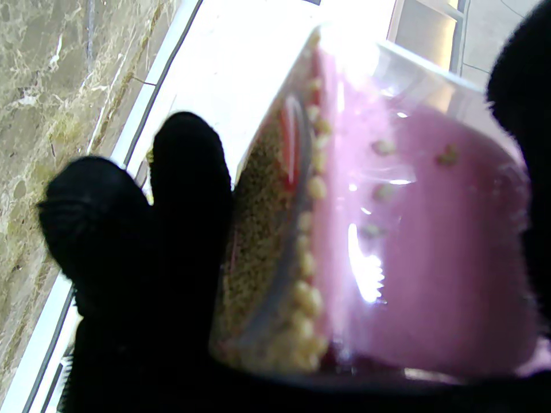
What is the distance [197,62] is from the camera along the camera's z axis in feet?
1.74

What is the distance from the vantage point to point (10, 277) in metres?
0.33

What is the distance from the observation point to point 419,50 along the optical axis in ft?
1.84

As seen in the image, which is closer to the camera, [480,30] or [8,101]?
[8,101]

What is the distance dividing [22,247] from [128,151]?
200 millimetres

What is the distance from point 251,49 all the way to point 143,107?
200 millimetres

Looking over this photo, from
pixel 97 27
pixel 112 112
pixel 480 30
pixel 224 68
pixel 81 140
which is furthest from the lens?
pixel 480 30

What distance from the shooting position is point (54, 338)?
1.377 ft

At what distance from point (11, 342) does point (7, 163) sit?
226mm

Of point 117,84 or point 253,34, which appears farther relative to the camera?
point 253,34

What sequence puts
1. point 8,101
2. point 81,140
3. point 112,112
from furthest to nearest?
point 112,112 → point 81,140 → point 8,101

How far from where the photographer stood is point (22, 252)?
33.8 centimetres

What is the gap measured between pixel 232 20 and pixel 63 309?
0.52m

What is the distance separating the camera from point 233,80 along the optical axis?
512 millimetres

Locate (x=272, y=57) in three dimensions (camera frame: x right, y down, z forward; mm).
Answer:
(-4, -247, 519)

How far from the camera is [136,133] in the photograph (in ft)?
1.63

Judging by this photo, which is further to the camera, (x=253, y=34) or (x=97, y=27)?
(x=253, y=34)

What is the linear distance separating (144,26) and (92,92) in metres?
0.14

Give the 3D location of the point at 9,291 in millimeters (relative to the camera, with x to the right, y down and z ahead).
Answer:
(-273, 88, 338)

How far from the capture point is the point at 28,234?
0.34 m

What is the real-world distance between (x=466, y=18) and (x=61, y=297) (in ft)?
2.85

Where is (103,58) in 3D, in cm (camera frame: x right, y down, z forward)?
(-19.8, -17.1, 37.3)

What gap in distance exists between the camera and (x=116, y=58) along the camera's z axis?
40.4 centimetres
